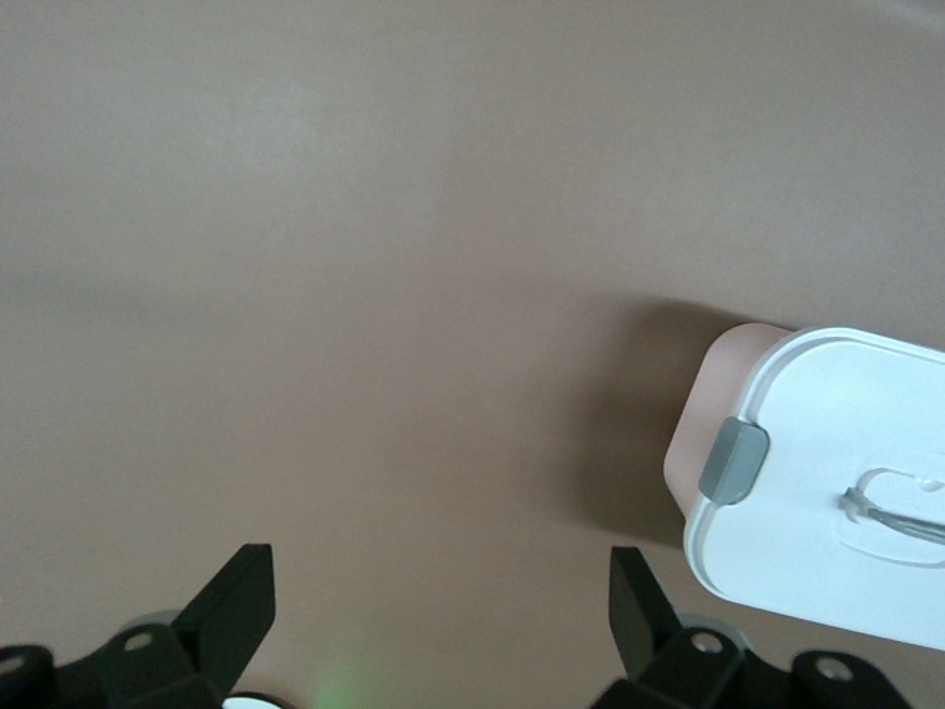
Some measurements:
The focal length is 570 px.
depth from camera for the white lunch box About 42.9 cm
